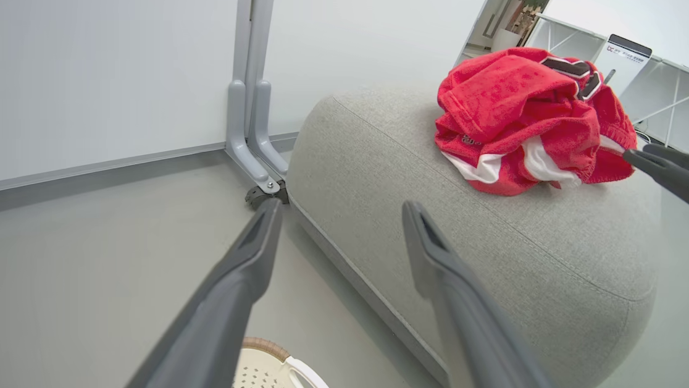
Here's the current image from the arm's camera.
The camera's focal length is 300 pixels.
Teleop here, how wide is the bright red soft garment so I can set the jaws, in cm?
22.3 centimeters
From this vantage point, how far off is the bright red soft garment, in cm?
31.8 centimeters
